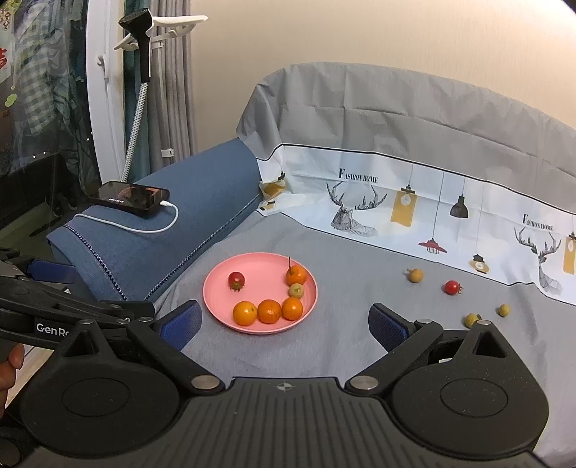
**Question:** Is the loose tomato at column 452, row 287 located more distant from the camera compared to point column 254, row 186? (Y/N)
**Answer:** N

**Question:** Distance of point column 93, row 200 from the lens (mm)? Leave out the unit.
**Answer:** 401

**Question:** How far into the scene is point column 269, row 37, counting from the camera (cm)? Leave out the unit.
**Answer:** 80.0

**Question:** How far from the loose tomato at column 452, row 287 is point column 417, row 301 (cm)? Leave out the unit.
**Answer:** 9.0

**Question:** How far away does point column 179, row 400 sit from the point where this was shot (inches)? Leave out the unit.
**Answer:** 1.9

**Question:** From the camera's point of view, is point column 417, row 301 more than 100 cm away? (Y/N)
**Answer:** N

